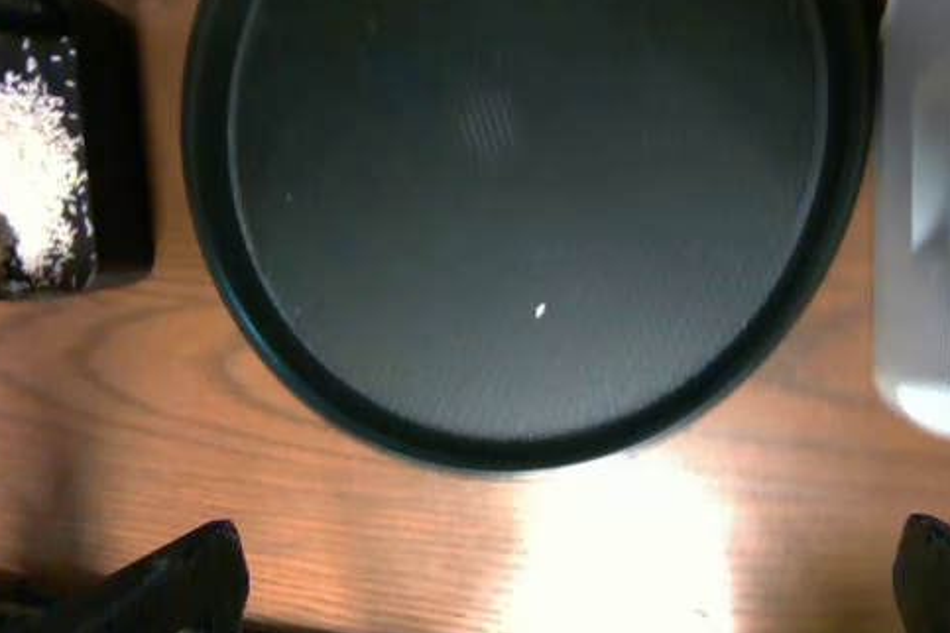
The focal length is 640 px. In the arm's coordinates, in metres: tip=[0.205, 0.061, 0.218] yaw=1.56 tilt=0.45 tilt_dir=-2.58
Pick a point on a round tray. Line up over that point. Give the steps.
Round tray: pixel (526, 177)
Going straight down, the gripper lands at: (690, 388)
Offset right in the picture ≈ -0.084 m
Offset up in the picture ≈ 0.105 m
Picture right, in the arm's axes = (cos(yaw), sin(yaw)) = (cos(1.56), sin(1.56)) = (0.011, 1.000)
Picture up, in the arm's axes = (-sin(yaw), cos(yaw)) = (-1.000, 0.011)
Move = offset right · picture right + offset up · picture up = -0.084 · (0.011, 1.000) + 0.105 · (-1.000, 0.011) = (-0.106, -0.083) m
Target = tip + move = (0.205, 0.061) + (-0.106, -0.083) = (0.099, -0.022) m
Distance to move = √((-0.106)² + (-0.083)²) = 0.135 m
Lined up before moving (within 0.02 m)? 0.135 ≥ 0.02, so no
